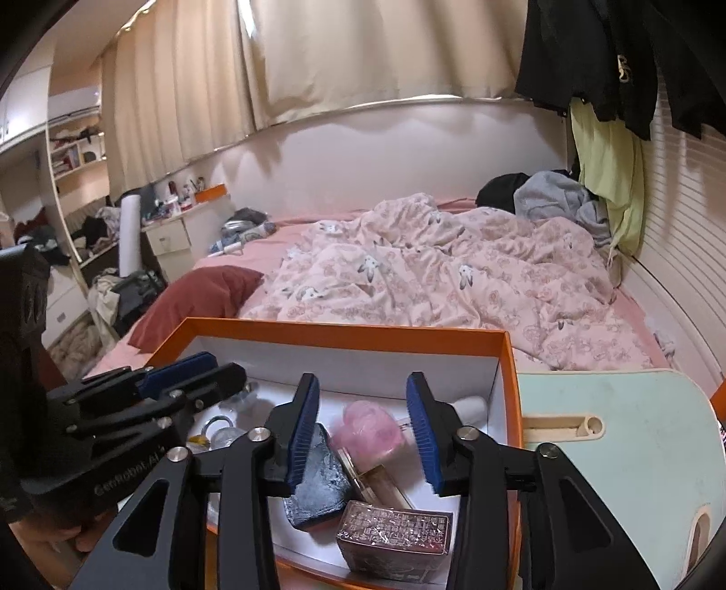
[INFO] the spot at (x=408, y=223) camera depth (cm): 93.7
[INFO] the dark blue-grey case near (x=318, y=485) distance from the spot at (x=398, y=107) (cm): 137.4
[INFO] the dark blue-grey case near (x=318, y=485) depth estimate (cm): 11.8
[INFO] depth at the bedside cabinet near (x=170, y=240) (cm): 124.1
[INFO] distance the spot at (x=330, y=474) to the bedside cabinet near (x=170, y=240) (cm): 159.3
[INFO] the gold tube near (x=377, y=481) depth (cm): 13.3
